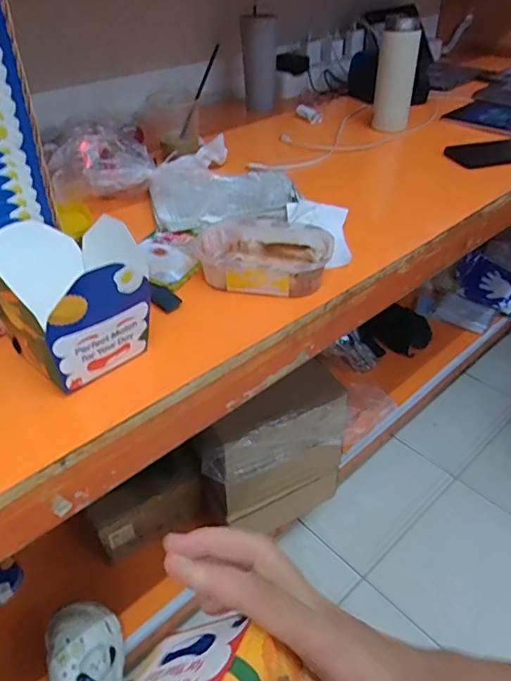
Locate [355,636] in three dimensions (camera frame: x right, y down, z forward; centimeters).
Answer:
(4.7, 14.0, 24.4)

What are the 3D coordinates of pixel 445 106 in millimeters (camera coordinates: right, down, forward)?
(424, -523, 1151)

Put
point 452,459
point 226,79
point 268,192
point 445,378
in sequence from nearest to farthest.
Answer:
point 268,192 → point 226,79 → point 452,459 → point 445,378

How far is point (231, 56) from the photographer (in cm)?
108.3

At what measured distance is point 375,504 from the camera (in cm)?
141.8

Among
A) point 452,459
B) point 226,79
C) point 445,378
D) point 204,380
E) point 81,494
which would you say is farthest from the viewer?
point 445,378

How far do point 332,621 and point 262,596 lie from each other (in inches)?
1.56

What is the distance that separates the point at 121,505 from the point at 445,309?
1.121m

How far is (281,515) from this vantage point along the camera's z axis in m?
1.059

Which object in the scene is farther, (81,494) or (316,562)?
(316,562)

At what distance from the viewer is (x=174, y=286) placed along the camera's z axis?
22.58 inches

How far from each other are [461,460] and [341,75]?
1.018m

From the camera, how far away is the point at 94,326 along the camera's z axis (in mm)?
421

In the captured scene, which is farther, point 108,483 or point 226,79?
point 226,79

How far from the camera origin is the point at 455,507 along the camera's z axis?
134.0cm

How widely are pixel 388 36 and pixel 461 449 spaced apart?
40.41 inches

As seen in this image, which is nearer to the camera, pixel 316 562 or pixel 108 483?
pixel 108 483

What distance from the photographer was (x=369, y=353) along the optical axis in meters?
1.430

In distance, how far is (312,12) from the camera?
111.7 cm

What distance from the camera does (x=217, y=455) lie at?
2.898 ft

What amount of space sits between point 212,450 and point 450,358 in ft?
3.220

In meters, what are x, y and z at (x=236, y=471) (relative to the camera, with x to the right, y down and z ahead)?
(-0.034, 0.228, 0.900)

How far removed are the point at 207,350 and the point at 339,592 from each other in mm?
834
